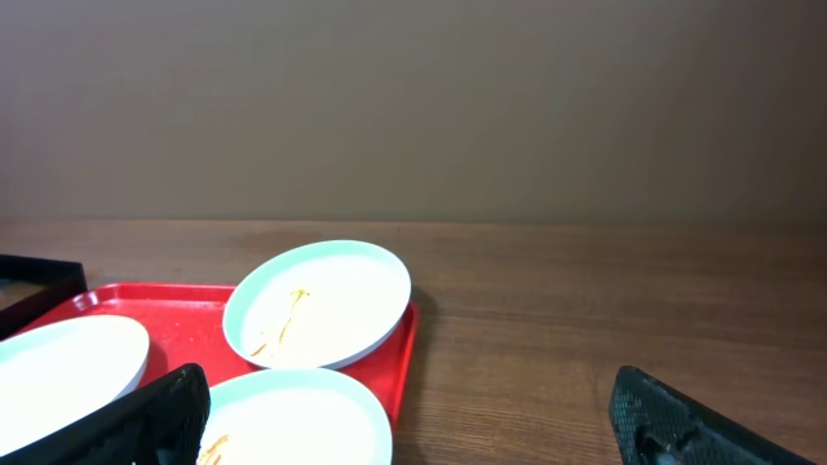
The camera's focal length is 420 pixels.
For the fingertips to be even with the plate at (317, 305), the arm must advance 11 inches.
Measured sideways from the fingers, the position of the plate at (317, 305) is 4 inches to the left.
